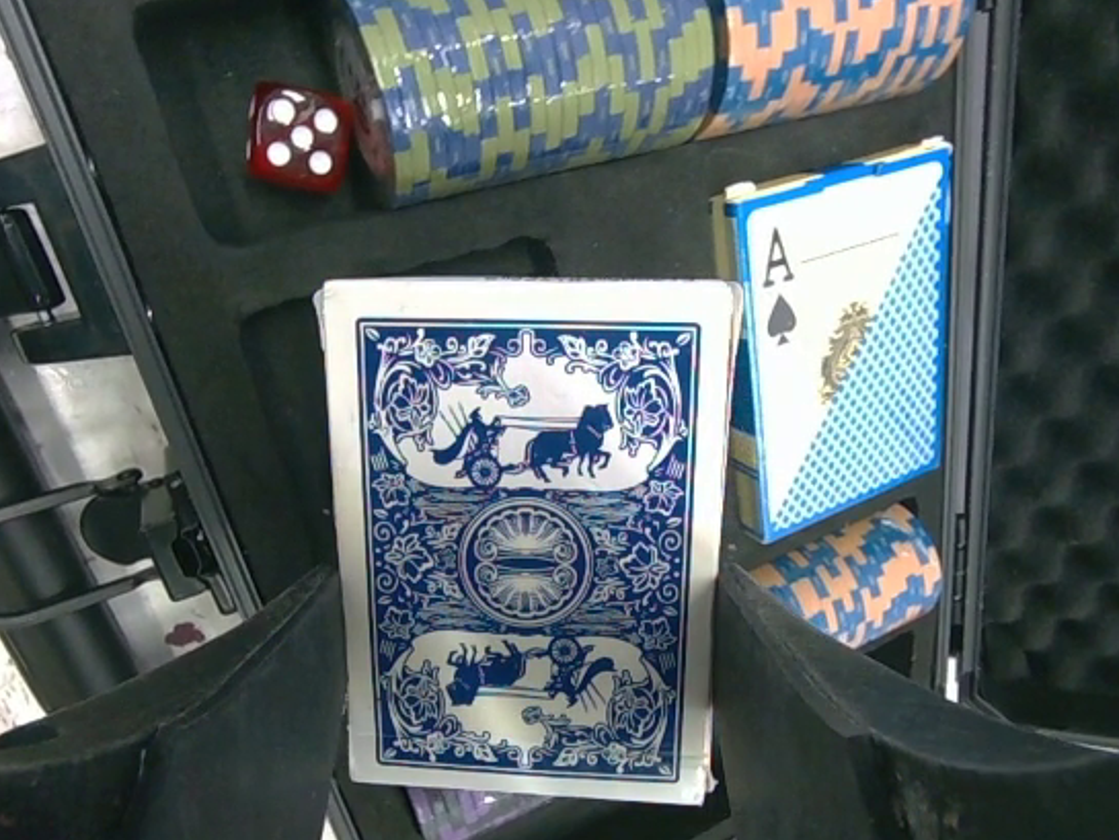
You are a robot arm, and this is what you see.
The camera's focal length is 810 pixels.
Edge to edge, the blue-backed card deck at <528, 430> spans 6.3cm.
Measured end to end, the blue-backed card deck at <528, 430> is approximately 8.8cm.
